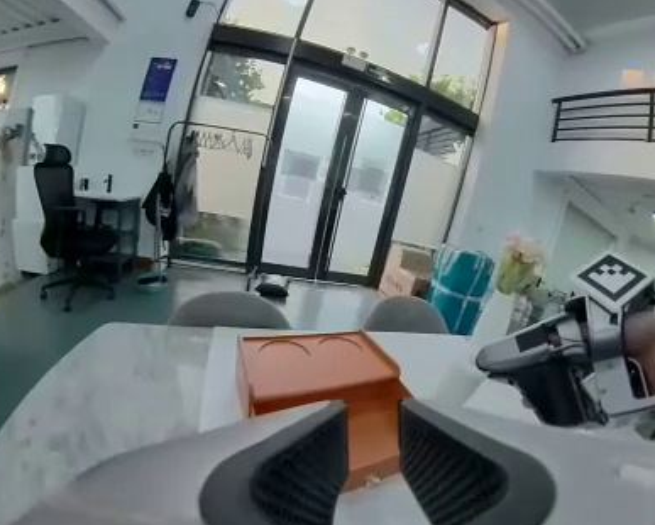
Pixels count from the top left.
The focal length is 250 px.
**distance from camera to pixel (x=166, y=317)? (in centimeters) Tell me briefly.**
The distance from the camera to pixel (x=166, y=317) is 170.5 cm.

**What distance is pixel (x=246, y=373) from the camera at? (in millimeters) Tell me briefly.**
The z-distance from the camera to pixel (x=246, y=373) is 326 mm.

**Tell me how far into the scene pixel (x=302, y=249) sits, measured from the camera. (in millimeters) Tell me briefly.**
The depth of pixel (x=302, y=249) is 2947 mm.

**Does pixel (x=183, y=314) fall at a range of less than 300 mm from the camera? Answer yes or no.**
no

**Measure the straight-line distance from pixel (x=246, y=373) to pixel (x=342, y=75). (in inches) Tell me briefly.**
Pixel (x=342, y=75) lies at a distance from pixel (x=246, y=373) of about 120.1 in.

